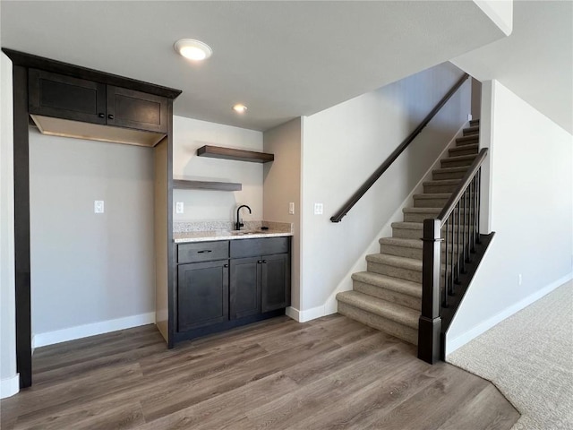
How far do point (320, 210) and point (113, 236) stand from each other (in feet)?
6.80

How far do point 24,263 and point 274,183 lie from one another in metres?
2.27

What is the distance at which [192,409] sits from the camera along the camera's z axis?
5.74 feet

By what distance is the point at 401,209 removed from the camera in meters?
4.02

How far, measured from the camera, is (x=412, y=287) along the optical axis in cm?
293

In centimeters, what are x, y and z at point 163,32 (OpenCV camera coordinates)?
(-67, -99, 159)

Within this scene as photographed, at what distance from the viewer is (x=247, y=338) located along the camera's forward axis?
2703 millimetres

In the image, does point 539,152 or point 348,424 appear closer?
point 348,424

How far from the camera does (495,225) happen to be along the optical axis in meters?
2.82

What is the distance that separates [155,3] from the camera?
136 centimetres

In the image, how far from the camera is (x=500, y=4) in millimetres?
1504

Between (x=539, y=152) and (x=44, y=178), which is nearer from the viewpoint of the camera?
(x=44, y=178)

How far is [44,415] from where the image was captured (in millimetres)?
1690

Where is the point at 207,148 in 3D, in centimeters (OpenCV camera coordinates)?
(-79, -67, 293)

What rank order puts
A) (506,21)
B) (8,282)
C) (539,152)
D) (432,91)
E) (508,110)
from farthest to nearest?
1. (432,91)
2. (539,152)
3. (508,110)
4. (8,282)
5. (506,21)

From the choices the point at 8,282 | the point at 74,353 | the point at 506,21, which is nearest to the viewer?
the point at 506,21

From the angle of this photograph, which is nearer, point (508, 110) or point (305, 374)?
point (305, 374)

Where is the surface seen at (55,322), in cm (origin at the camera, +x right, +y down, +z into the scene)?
(-201, 93, 255)

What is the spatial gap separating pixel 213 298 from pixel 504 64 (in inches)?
129

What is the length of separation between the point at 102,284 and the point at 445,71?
552 centimetres

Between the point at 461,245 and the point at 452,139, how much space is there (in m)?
2.49

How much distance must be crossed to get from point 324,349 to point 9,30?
2953 mm

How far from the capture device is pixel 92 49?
177 cm
